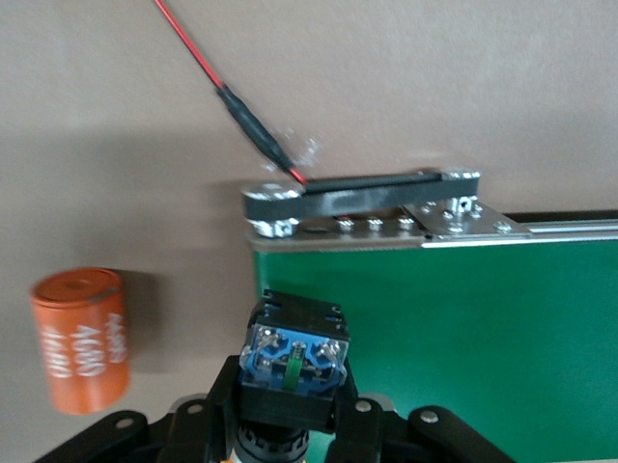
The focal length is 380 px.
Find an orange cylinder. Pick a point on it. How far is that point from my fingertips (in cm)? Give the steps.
Where the fingertips would meet: at (288, 376), depth ≈ 16.4 cm
Orange cylinder: at (78, 309), depth ≈ 20.9 cm
Ahead = object depth − fingertip depth = 20.9 − 16.4 = 4.5 cm
Right of the fingertips ≈ -12.1 cm
Down from the fingertips ≈ -2.1 cm
Straight-line distance = √(ahead² + right² + down²) = √(4.5² + (-12.1)² + (-2.1)²) = 13.1 cm
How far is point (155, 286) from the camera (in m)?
0.250
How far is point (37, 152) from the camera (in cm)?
21.5
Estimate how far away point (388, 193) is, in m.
0.182
